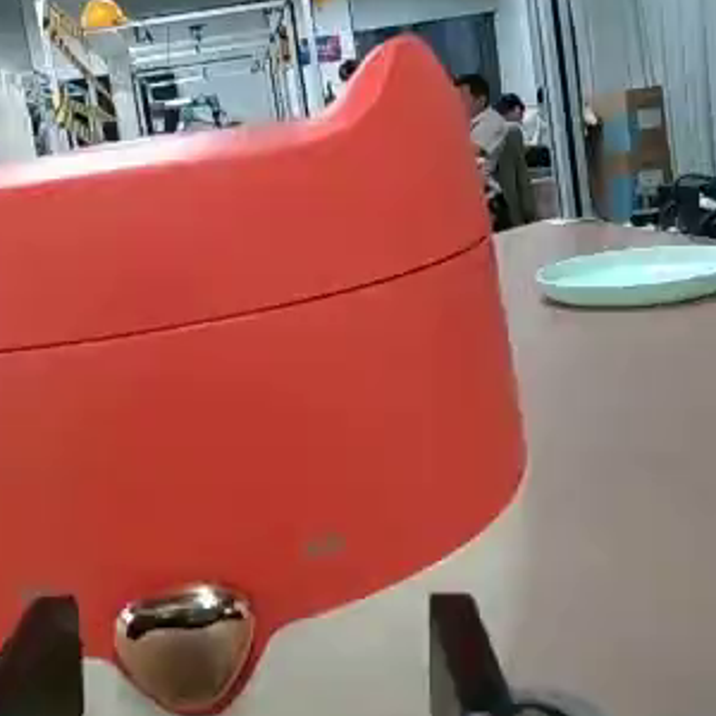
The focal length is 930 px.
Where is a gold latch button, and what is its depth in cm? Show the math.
Pixel: (187, 640)
Edge pixels: (115, 650), (254, 650)
Apparent size = 254 - 115 = 139 px
Actual size ~ 2.7 cm
Depth = focal length * actual size / apparent size = 930 * 2.7 / 139 = 18.1 cm
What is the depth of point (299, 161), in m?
0.177
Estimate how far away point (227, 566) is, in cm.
18.0
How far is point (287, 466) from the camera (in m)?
0.181
